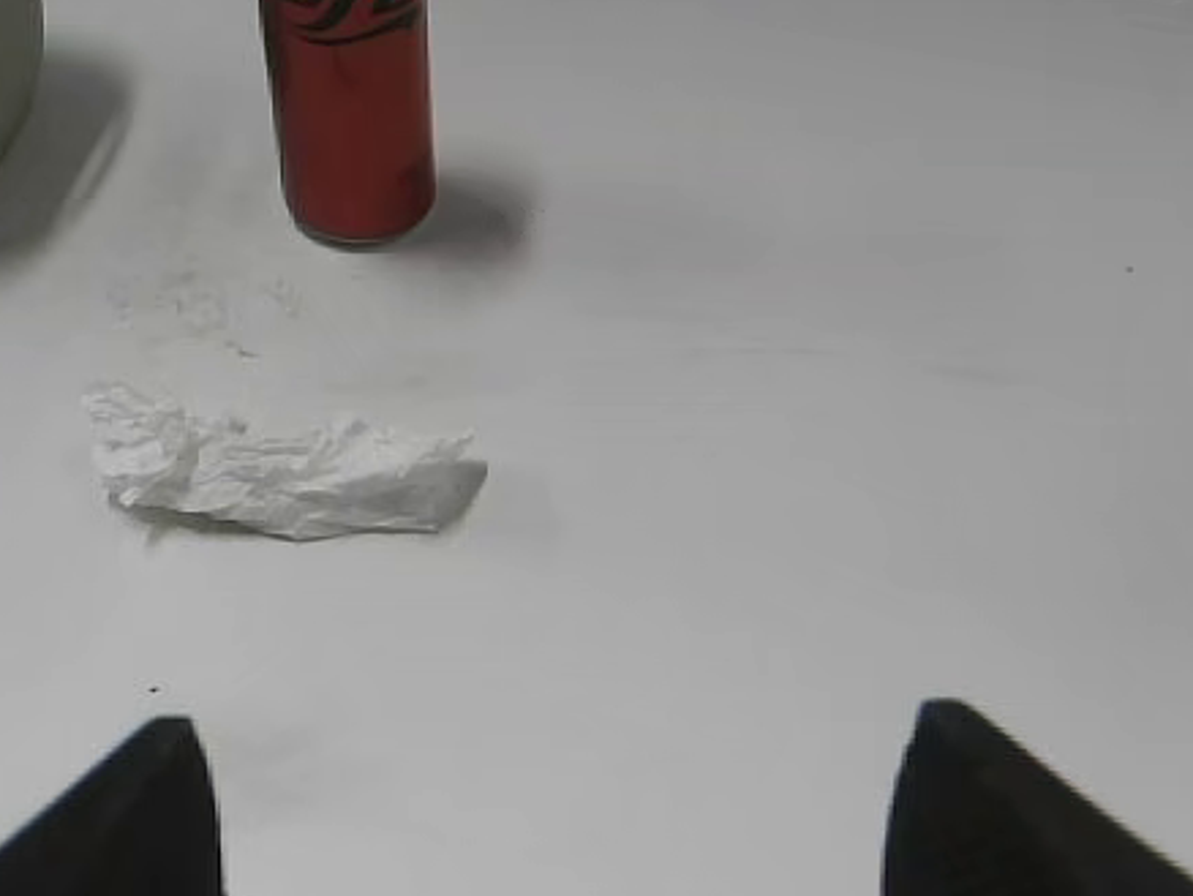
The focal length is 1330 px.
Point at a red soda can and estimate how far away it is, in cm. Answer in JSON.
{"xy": [344, 80], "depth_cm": 42.5}
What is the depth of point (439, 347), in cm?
45.2
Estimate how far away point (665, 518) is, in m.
0.405
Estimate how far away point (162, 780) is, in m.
0.104
